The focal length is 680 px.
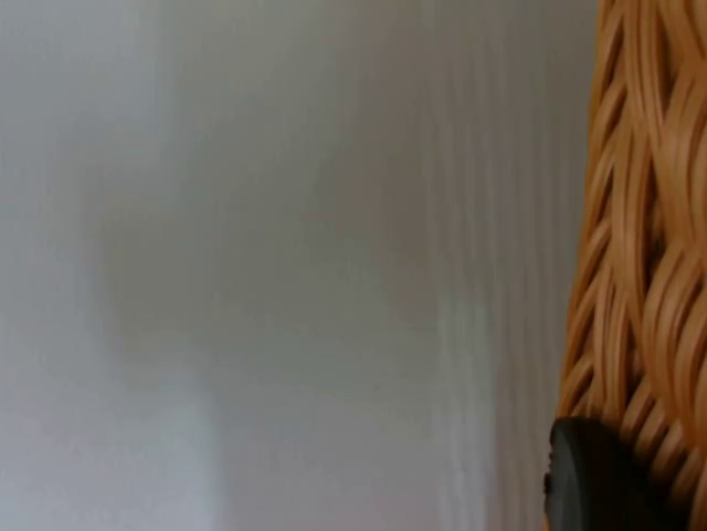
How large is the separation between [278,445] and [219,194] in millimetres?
55

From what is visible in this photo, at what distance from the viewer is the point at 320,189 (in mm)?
138

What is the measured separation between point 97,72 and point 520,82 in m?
0.087

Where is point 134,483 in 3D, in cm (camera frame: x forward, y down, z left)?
(13.5, 4.1, 4.4)

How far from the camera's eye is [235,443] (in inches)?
5.57

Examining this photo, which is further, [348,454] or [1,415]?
[348,454]

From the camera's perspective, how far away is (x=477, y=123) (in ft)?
0.486

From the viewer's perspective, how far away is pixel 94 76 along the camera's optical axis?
0.393 feet

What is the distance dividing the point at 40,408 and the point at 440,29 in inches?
4.23

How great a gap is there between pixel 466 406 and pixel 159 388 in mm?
71

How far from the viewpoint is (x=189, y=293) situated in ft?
0.433

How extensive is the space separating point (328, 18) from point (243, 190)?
0.122ft

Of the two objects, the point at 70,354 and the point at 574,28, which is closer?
the point at 70,354

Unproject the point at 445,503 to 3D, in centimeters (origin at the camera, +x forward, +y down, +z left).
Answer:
(16.4, 5.4, -2.1)

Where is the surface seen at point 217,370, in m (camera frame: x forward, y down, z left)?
(0.137, 0.019, 0.028)

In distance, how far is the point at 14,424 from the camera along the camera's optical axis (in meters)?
0.124

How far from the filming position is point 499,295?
0.158 meters

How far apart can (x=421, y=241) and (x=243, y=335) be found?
44 millimetres

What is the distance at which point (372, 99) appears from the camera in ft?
0.457

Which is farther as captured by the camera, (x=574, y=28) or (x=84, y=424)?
(x=574, y=28)

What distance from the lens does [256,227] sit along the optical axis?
5.31 inches
